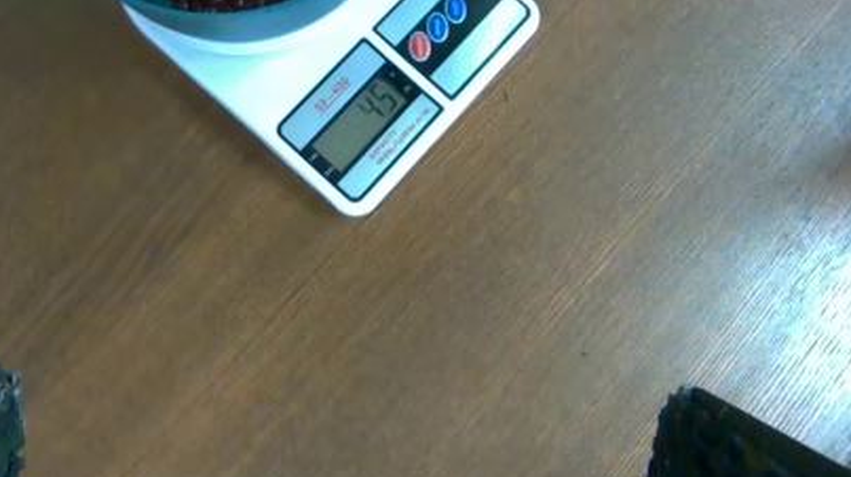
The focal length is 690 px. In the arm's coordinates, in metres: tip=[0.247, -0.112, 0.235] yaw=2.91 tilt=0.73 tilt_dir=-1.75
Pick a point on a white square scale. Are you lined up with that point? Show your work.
White square scale: at (391, 102)
Where the gripper would land if lowered straight down: (368, 384)
Gap right in the image ≈ 0.012 m
Gap up in the image ≈ 0.138 m
Image right, in the arm's axes = (cos(yaw), sin(yaw)) = (cos(2.91), sin(2.91)) = (-0.973, 0.230)
Image up, in the arm's axes = (-sin(yaw), cos(yaw)) = (-0.230, -0.973)
Move = gap right × image right + gap up × image up = 0.012 × (-0.973, 0.230) + 0.138 × (-0.230, -0.973) = (-0.043, -0.132) m
New position = tip + move = (0.247, -0.112) + (-0.043, -0.132) = (0.204, -0.244) m
Distance to move = √((-0.043)² + (-0.132)²) = 0.139 m
Lined up (within 0.02 m)? 0.139 ≥ 0.02, so no
